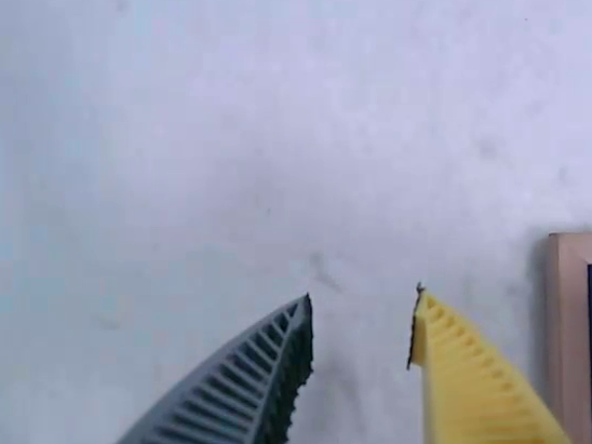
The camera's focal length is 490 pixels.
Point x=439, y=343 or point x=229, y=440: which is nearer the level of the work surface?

point x=439, y=343

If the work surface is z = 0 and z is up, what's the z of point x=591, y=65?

0.0 cm

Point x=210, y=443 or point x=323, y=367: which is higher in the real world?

point x=210, y=443

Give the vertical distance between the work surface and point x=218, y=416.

7.6 cm

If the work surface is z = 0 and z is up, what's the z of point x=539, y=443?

7.7 cm

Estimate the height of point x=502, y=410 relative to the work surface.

7.0 cm

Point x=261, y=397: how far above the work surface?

6.9 cm

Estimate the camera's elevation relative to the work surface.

16.3 cm

